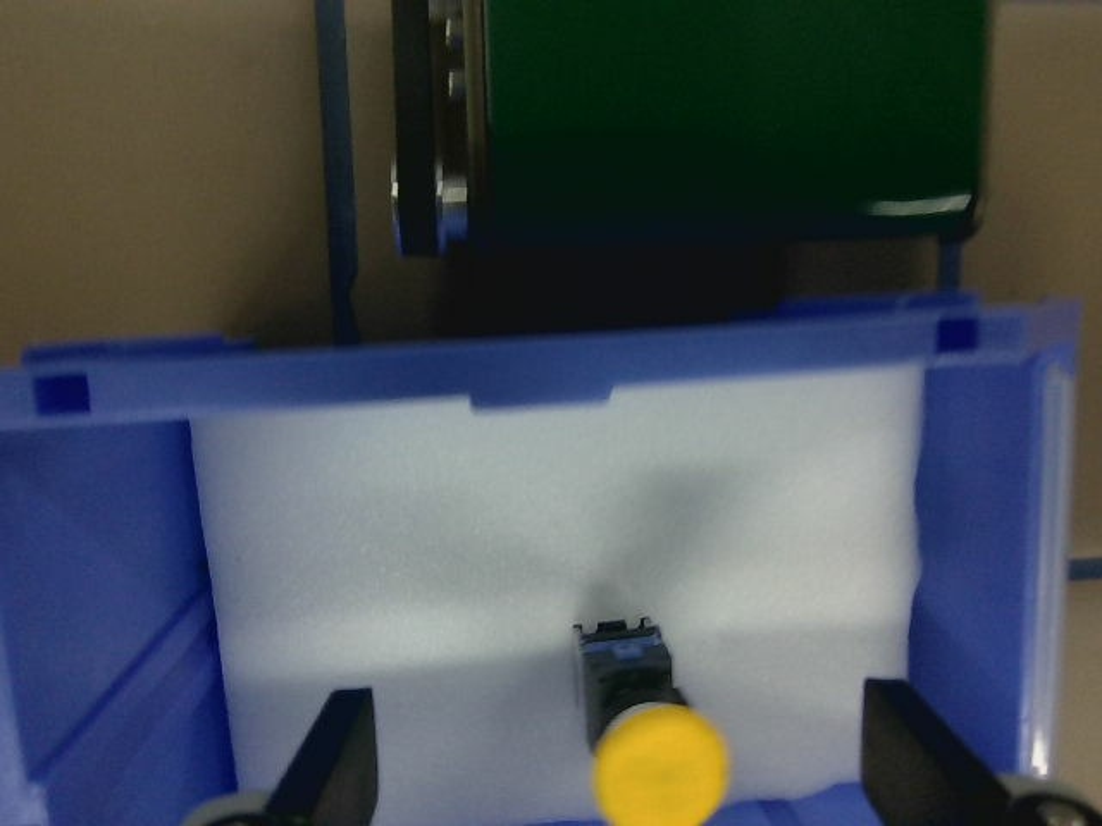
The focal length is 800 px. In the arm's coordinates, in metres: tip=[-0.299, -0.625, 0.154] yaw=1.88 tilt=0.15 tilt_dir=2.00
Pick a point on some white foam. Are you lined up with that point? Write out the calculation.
White foam: pixel (415, 549)
Going straight down, the gripper lands at: (537, 545)
Gap right in the picture ≈ -0.043 m
Gap up in the picture ≈ -0.001 m
Picture right, in the arm's axes = (cos(yaw), sin(yaw)) = (cos(1.88), sin(1.88)) = (-0.304, 0.953)
Picture up, in the arm's axes = (-sin(yaw), cos(yaw)) = (-0.953, -0.304)
Move = gap right · picture right + gap up · picture up = -0.043 · (-0.304, 0.953) + (-0.001) · (-0.953, -0.304) = (0.014, -0.041) m
New position = tip + move = (-0.299, -0.625) + (0.014, -0.041) = (-0.285, -0.666) m
Distance to move = √(0.014² + (-0.041)²) = 0.043 m
Lined up (within 0.02 m)? 0.043 ≥ 0.02, so no
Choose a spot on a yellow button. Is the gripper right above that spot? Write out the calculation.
Yellow button: pixel (663, 764)
Going straight down, the gripper lands at: (537, 545)
Gap right in the picture ≈ 0.027 m
Gap up in the picture ≈ -0.048 m
Picture right, in the arm's axes = (cos(yaw), sin(yaw)) = (cos(1.88), sin(1.88)) = (-0.304, 0.953)
Picture up, in the arm's axes = (-sin(yaw), cos(yaw)) = (-0.953, -0.304)
Move = gap right · picture right + gap up · picture up = 0.027 · (-0.304, 0.953) + (-0.048) · (-0.953, -0.304) = (0.038, 0.040) m
New position = tip + move = (-0.299, -0.625) + (0.038, 0.040) = (-0.261, -0.585) m
Distance to move = √(0.038² + 0.040²) = 0.055 m
Lined up (within 0.02 m)? 0.055 ≥ 0.02, so no
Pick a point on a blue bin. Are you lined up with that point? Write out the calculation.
Blue bin: pixel (112, 701)
Going straight down, the gripper lands at: (537, 545)
Gap right in the picture ≈ -0.120 m
Gap up in the picture ≈ -0.018 m
Picture right, in the arm's axes = (cos(yaw), sin(yaw)) = (cos(1.88), sin(1.88)) = (-0.304, 0.953)
Picture up, in the arm's axes = (-sin(yaw), cos(yaw)) = (-0.953, -0.304)
Move = gap right · picture right + gap up · picture up = -0.120 · (-0.304, 0.953) + (-0.018) · (-0.953, -0.304) = (0.054, -0.109) m
New position = tip + move = (-0.299, -0.625) + (0.054, -0.109) = (-0.245, -0.734) m
Distance to move = √(0.054² + (-0.109)²) = 0.122 m
Lined up (within 0.02 m)? 0.122 ≥ 0.02, so no
